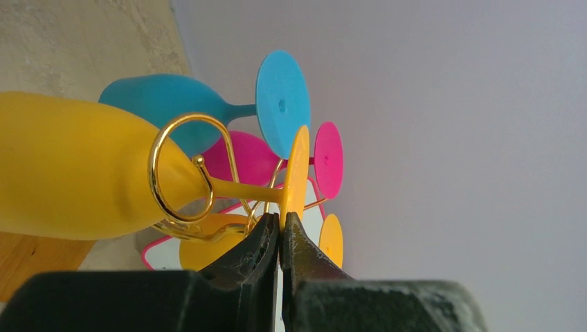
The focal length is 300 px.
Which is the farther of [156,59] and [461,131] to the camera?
[156,59]

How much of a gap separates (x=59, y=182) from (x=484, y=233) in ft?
1.941

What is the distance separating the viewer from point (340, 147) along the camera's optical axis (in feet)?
1.023

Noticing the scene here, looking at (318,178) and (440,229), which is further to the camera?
(440,229)

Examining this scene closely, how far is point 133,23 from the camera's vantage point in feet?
1.555

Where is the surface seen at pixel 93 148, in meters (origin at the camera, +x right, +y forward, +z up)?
(-0.091, 0.132, 0.009)

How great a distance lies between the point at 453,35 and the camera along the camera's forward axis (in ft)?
1.365

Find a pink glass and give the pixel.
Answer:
[250,159]

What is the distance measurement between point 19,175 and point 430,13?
18.77 inches

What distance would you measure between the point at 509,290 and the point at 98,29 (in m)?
0.816

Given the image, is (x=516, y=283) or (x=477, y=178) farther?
(x=516, y=283)

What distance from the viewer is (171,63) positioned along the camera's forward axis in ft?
1.787

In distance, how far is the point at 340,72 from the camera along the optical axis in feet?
1.620

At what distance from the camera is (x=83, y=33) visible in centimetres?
40.6

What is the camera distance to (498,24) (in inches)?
15.47

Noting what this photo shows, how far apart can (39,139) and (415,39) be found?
455 millimetres

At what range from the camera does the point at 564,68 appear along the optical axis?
0.386 metres

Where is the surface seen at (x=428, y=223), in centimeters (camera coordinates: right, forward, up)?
(24.2, 54.9, -10.0)

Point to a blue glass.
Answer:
[173,100]
